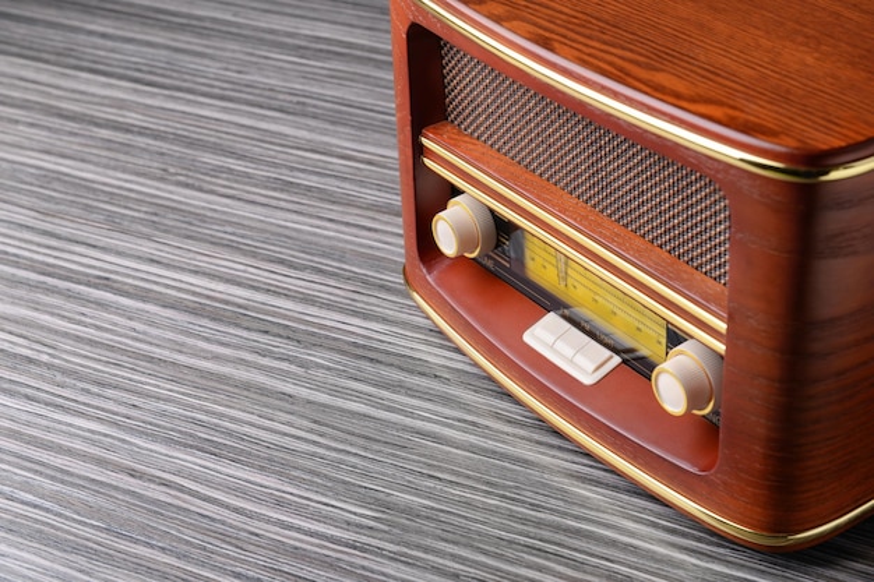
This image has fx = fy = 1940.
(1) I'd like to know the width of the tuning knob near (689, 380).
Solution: From the image, the width of the tuning knob near (689, 380) is estimated at 3.4 centimetres.
